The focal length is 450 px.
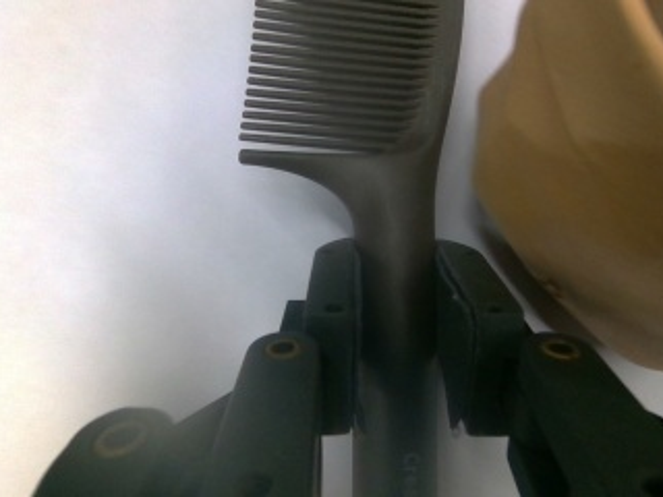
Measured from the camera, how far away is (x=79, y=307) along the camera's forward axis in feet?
0.43

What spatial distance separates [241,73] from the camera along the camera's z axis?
0.428ft

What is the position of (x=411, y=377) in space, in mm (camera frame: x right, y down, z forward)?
(15, 25, 86)

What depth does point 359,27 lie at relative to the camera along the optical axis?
0.293 ft

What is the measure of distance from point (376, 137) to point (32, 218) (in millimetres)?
109

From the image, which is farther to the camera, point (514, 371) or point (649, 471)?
point (514, 371)

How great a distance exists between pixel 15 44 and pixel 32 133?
30mm

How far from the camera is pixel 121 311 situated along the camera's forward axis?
5.06 inches

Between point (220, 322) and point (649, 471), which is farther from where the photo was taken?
point (220, 322)

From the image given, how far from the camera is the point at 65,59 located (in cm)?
13.9

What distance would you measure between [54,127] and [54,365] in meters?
0.07

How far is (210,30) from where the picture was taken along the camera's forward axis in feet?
0.44

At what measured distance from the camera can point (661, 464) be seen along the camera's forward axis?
4.6 cm

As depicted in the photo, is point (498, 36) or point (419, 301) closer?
point (419, 301)

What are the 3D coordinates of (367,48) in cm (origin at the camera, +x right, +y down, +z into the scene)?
(0.7, -3.9, 8.8)

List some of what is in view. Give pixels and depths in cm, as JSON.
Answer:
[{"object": "dark comb", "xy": [371, 125], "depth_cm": 8.7}]

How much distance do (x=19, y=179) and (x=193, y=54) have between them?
0.06m

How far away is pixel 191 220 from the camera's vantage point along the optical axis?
12.8 cm
